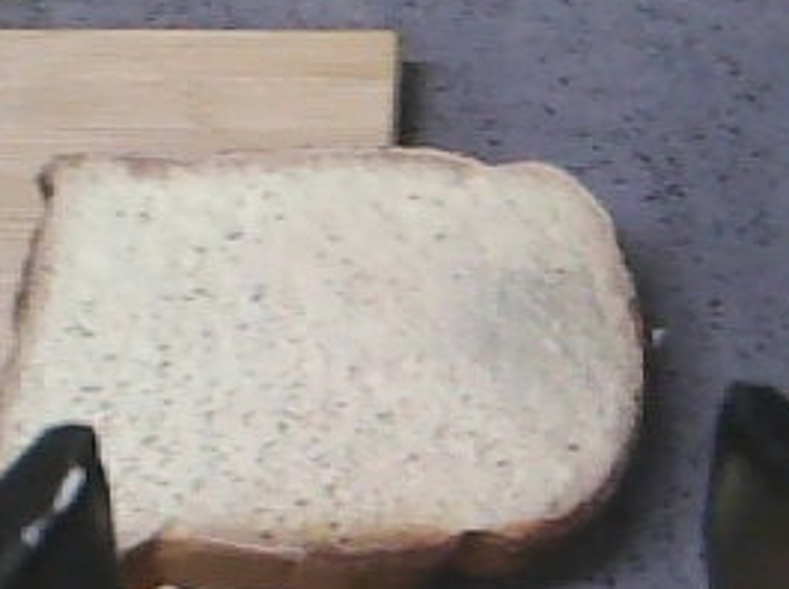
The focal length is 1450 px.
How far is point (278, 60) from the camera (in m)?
0.399
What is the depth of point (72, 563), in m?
0.096
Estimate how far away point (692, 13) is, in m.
0.431
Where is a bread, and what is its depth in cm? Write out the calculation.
Position in the image: (352, 370)
Opposite edges: (1, 376), (638, 376)
Apparent size = 638 - 1 = 637 px
Actual size ≈ 13.5 cm
Depth = focal length · actual size / apparent size = 1450 · 13.5 / 637 = 30.7 cm
